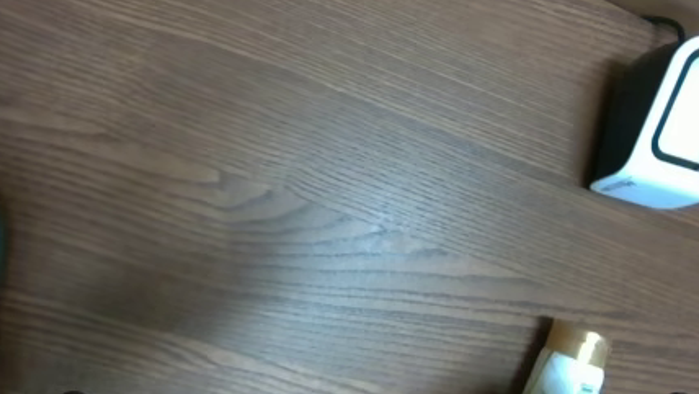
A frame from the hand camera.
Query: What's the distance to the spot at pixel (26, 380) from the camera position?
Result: It's about 0.359 m away.
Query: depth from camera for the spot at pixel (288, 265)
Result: Somewhere near 0.398 m.
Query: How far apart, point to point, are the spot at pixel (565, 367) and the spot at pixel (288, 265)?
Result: I'd say 0.231 m.
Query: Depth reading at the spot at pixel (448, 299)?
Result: About 0.420 m from the camera.
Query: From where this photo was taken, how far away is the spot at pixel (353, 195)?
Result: The camera is 0.411 m from the spot at pixel (353, 195).
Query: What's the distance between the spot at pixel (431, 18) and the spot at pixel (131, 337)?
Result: Best guess: 0.333 m.
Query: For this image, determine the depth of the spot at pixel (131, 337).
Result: It's roughly 0.373 m from the lens.
